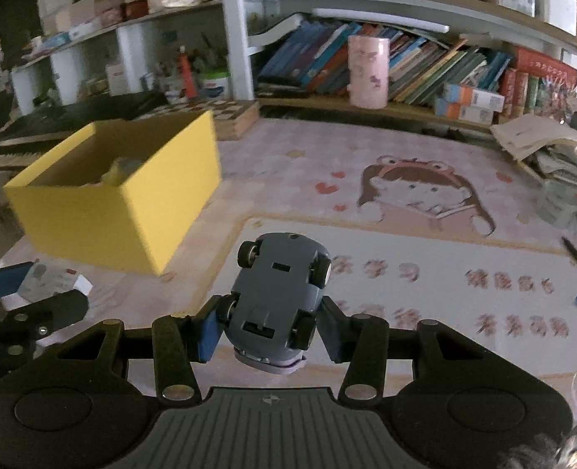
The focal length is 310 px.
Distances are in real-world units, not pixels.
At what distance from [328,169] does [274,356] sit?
410 mm

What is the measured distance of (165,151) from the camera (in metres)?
0.30

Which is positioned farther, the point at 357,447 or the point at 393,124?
the point at 393,124

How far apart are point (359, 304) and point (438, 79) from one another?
59.3cm

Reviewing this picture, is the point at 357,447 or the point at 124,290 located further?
the point at 124,290

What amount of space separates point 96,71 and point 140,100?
526 millimetres

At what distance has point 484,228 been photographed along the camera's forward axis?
36.2cm

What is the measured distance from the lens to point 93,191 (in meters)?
0.24

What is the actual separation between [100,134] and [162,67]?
0.52 m

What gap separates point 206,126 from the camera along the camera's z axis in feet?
1.28

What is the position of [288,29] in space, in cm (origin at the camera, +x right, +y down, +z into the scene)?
(0.7, -45.7, 58.2)

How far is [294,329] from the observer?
11.2 centimetres

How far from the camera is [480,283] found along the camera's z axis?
292 millimetres

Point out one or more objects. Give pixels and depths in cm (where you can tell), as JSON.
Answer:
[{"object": "pink cup", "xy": [367, 71], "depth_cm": 56.2}, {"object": "pink desk mat", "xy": [426, 218], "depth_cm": 38.0}, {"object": "grey toy car", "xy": [280, 297], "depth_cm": 11.8}, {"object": "chessboard box", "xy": [218, 117]}]

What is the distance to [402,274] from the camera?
1.014 feet

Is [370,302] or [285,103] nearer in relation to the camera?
[370,302]

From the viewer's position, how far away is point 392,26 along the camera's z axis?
55.5 cm

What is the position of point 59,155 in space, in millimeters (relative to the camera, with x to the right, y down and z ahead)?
(-345, -120, 363)
